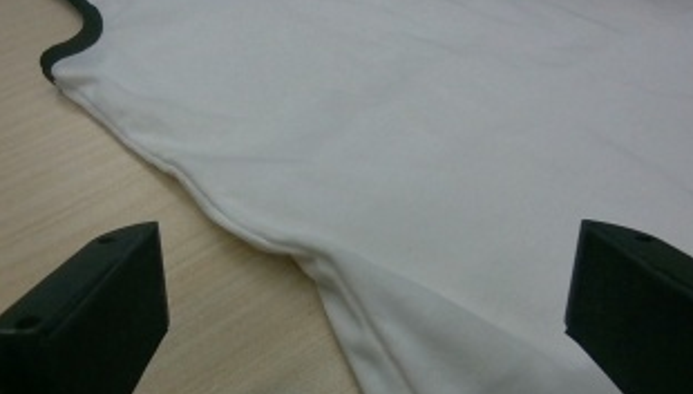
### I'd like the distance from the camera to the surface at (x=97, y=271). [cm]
7.0

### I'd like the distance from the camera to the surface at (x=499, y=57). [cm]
21.8

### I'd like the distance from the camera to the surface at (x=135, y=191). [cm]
17.2

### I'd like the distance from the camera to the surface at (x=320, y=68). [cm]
21.9

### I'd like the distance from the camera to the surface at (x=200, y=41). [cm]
24.4

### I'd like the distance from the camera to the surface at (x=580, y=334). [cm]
9.5

